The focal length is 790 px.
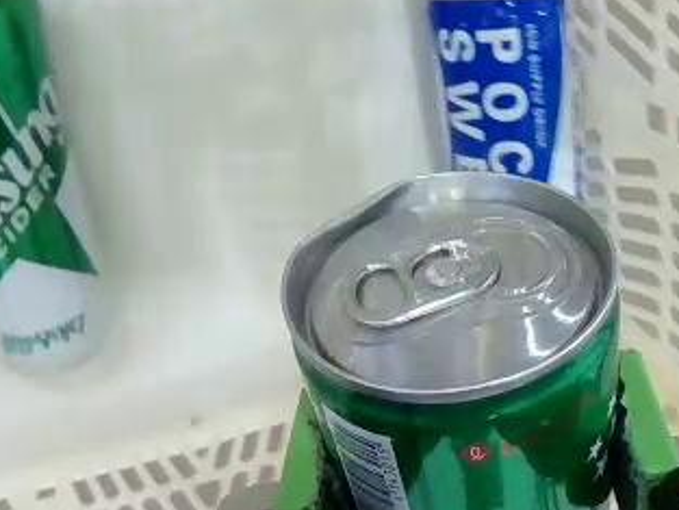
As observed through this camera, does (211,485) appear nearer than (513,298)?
No

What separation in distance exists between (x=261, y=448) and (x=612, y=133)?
0.632 ft

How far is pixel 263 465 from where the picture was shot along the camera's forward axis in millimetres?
316

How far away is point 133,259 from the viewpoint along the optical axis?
0.311 m

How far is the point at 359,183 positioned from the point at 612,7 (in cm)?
12.4

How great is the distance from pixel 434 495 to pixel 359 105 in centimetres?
20.9

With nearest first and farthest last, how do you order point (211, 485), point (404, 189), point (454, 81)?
1. point (404, 189)
2. point (454, 81)
3. point (211, 485)

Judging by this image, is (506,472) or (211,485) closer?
(506,472)

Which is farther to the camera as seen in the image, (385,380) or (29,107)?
(29,107)

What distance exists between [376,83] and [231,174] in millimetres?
67

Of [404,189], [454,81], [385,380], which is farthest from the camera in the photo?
[454,81]

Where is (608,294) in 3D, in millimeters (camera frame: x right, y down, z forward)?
(41, 6, 114)

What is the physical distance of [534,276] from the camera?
0.121 meters

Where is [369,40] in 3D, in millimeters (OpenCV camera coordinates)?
(11, -82, 295)

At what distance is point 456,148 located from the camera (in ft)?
0.937

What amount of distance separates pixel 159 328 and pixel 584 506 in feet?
0.756

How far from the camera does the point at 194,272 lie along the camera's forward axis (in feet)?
1.049

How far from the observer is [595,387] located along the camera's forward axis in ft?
0.385

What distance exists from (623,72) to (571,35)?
0.119ft

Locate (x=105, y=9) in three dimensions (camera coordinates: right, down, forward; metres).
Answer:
(-0.087, -0.087, 0.268)

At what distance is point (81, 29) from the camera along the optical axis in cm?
26.9

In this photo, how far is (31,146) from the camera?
236 millimetres

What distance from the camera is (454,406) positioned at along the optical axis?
0.109m
